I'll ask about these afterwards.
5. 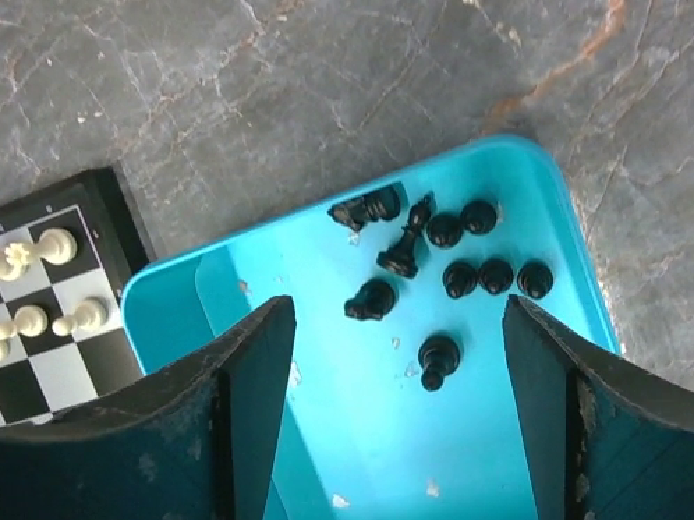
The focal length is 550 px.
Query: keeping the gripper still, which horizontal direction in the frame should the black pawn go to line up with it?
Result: Left.
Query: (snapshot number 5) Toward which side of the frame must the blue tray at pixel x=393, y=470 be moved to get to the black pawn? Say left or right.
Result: Right.
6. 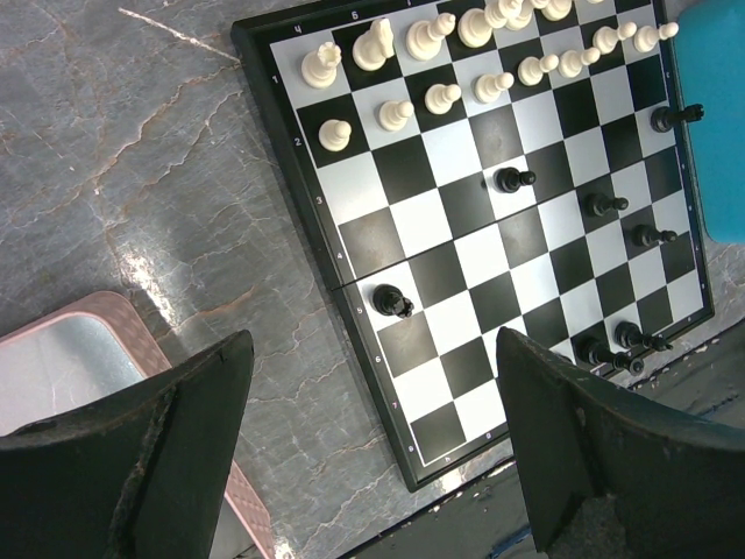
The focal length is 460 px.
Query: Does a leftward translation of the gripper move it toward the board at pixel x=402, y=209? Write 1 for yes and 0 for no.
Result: 0
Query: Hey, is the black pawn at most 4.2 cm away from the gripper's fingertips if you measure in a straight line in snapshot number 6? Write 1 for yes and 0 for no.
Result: 0
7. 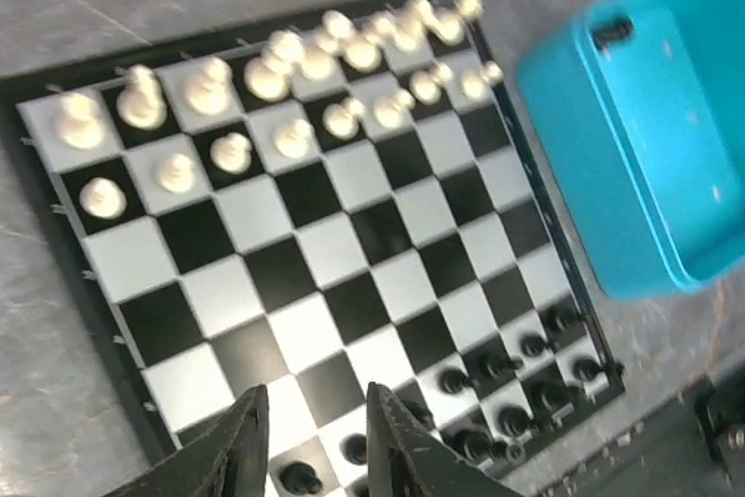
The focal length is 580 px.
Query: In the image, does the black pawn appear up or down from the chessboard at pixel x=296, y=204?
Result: Down.
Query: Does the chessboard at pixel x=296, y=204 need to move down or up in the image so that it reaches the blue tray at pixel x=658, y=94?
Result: Up.
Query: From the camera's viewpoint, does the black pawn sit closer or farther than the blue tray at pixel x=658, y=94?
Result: Closer.
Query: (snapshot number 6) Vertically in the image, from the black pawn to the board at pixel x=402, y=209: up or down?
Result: Up.
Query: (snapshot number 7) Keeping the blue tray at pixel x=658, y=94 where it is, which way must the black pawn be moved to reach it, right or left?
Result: Right.
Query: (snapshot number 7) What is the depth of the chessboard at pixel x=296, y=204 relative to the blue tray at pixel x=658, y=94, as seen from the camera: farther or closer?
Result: Closer.
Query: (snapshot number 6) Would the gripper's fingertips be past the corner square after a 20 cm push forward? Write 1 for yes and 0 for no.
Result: 1
